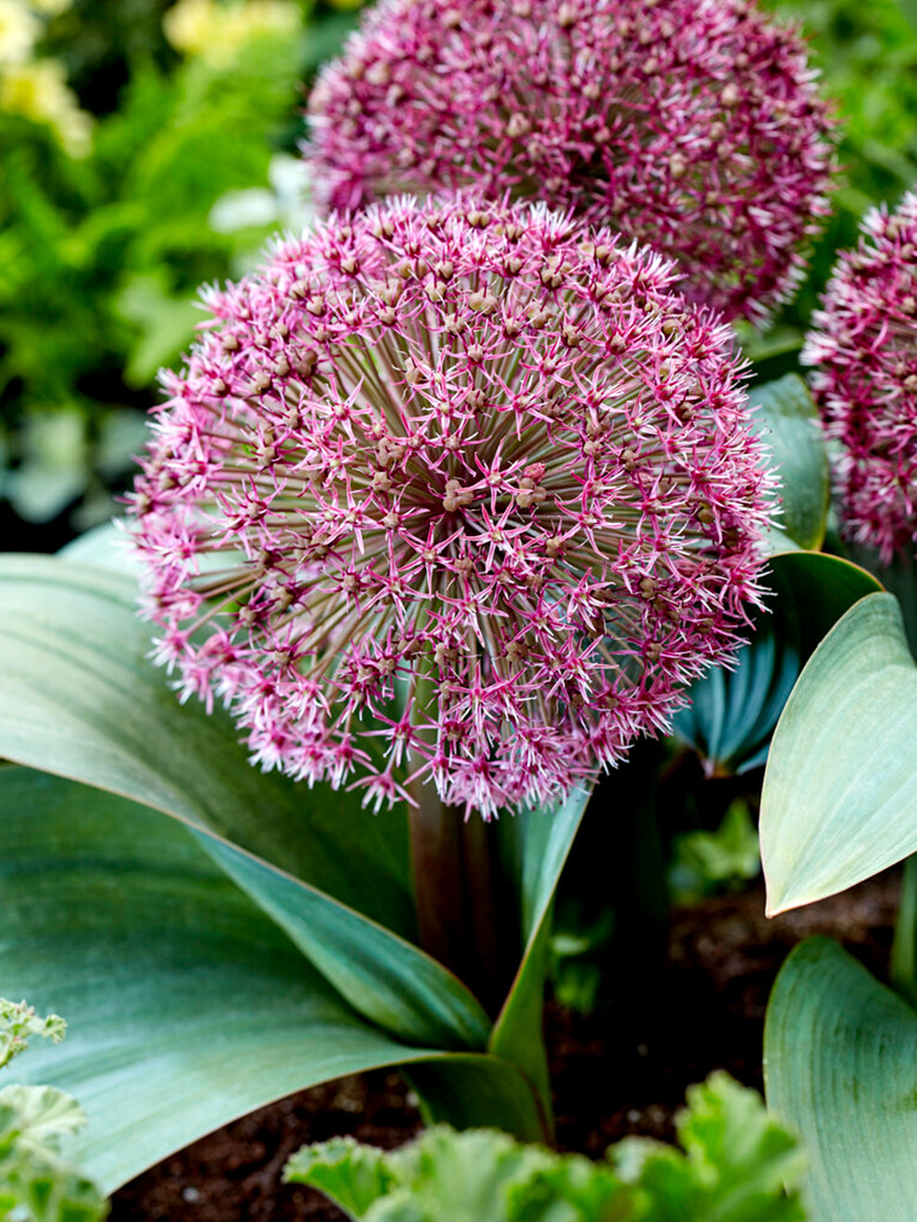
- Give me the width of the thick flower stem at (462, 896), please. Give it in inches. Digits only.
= 0.6
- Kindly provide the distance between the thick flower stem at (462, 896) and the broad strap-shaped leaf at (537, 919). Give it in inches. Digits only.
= 1.2
